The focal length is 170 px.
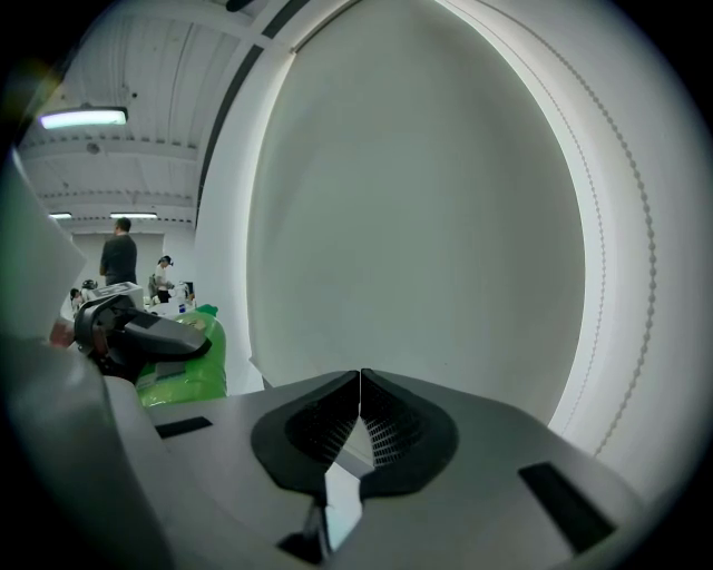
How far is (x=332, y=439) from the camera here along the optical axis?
70mm

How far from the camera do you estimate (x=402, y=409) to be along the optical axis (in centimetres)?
6.3

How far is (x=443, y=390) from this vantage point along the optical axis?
68mm

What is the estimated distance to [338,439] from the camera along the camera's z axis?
2.97 inches

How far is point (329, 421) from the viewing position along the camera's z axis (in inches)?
2.67

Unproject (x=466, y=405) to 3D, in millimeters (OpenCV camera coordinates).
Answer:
(45, 49, 53)

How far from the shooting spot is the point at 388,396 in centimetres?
7.2

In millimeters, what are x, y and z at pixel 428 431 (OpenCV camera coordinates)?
(25, 50, 45)

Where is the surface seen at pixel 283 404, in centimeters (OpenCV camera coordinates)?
(-3.0, 4.8, 5.7)

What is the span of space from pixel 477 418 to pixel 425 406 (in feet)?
0.069

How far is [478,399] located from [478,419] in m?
0.016

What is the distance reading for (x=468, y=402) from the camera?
5.5 centimetres

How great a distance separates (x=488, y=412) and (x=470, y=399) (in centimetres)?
1.2

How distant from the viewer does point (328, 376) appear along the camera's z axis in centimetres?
9.0

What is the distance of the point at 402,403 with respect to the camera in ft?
0.207
